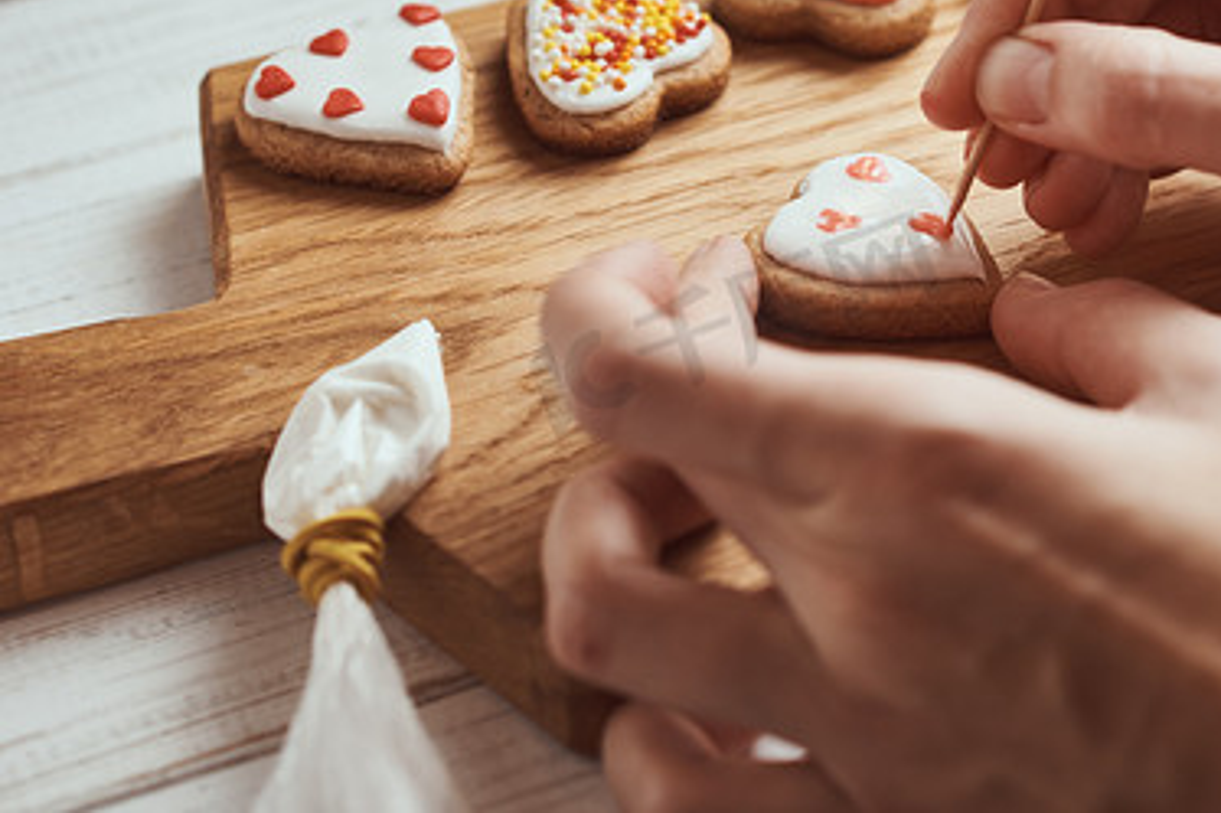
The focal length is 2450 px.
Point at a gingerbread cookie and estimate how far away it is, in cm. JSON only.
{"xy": [873, 256], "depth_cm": 42.3}
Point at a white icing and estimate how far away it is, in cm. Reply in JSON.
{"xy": [873, 230], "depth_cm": 42.8}
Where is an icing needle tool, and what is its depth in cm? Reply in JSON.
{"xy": [1030, 17], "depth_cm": 40.8}
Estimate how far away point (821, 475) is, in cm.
33.9
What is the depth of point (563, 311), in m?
0.367
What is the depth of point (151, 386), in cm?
41.5
